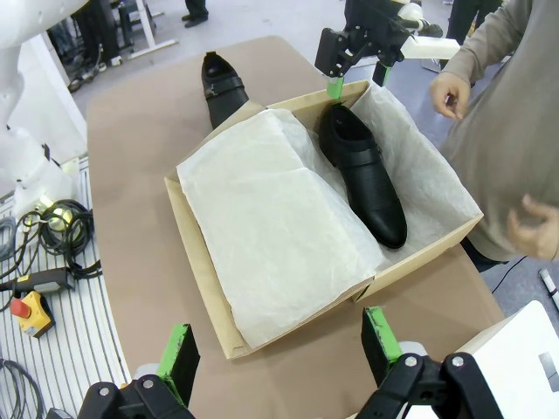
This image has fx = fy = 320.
distance camera to the loose shoe at [223, 87]: 66.8cm
sensor-to-surface at [254, 30] distance: 226.0cm
distance from camera to the surface at [125, 148]: 67.0cm
